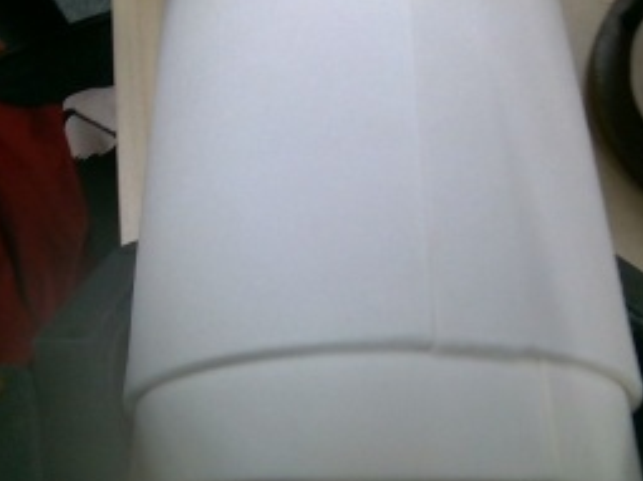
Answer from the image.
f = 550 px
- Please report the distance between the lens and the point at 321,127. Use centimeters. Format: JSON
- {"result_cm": 6.2}
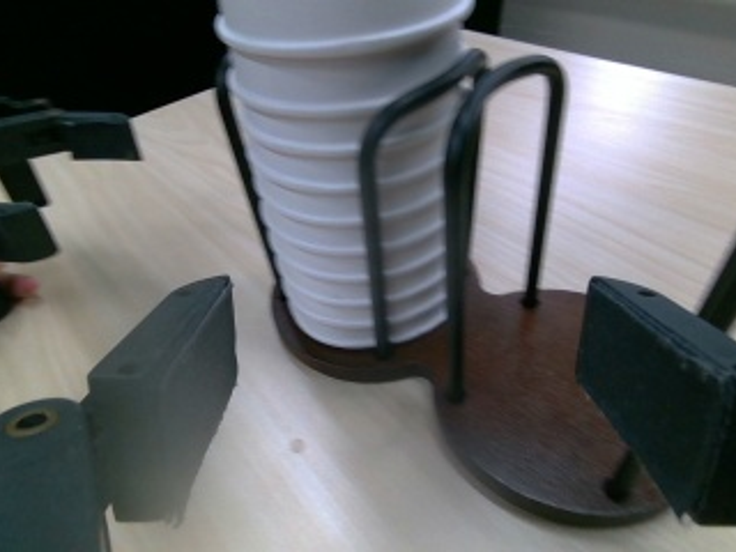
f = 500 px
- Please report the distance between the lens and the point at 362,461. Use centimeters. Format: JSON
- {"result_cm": 20.1}
